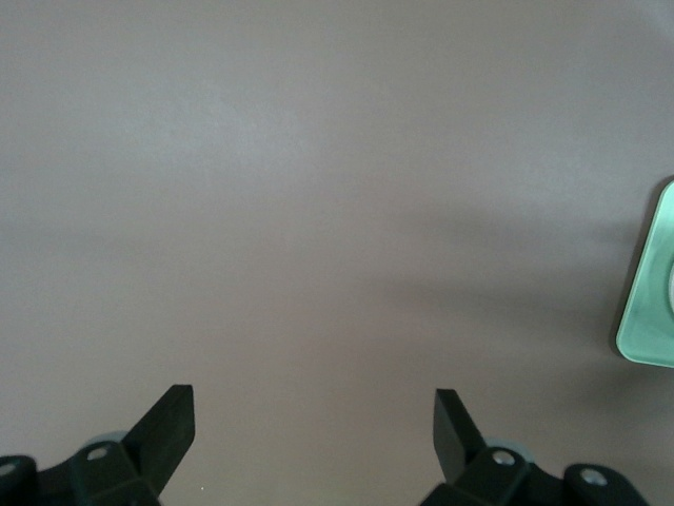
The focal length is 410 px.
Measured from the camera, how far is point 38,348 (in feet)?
1.994

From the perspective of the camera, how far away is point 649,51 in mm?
512

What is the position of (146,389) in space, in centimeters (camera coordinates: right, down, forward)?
(-29.4, 20.0, 61.6)

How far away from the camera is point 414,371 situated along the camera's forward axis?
599 millimetres

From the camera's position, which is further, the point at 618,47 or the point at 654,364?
the point at 654,364

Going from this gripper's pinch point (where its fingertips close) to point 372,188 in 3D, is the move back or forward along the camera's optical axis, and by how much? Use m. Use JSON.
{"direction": "forward", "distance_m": 0.388}

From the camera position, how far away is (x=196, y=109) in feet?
1.767

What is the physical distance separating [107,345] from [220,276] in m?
0.206

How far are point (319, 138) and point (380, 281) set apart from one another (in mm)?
212

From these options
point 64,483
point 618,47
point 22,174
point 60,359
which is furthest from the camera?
point 60,359

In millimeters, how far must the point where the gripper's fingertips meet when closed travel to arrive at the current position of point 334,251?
411

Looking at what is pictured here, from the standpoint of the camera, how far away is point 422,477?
631mm

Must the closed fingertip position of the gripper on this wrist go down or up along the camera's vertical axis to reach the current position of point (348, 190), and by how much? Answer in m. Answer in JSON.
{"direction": "up", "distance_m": 0.153}

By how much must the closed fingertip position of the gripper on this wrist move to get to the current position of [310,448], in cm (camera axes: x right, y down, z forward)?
(-3.6, 23.2, 46.3)

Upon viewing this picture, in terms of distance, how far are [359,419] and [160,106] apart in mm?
524

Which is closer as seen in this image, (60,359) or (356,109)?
(356,109)

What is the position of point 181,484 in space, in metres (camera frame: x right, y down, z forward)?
(-0.253, 0.362, 0.646)

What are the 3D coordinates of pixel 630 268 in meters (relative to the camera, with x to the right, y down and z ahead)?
(0.404, 0.015, 0.563)

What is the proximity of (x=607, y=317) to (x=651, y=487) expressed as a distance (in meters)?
0.286

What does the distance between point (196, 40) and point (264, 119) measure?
0.131m

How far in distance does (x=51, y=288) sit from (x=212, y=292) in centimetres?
23.8

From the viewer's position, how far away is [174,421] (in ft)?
0.438

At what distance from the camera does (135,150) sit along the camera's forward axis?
1.806 ft

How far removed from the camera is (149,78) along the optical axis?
533 mm

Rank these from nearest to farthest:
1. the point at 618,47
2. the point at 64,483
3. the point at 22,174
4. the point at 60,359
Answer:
1. the point at 64,483
2. the point at 618,47
3. the point at 22,174
4. the point at 60,359

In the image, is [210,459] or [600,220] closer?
[600,220]

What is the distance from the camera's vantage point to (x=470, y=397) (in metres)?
0.604
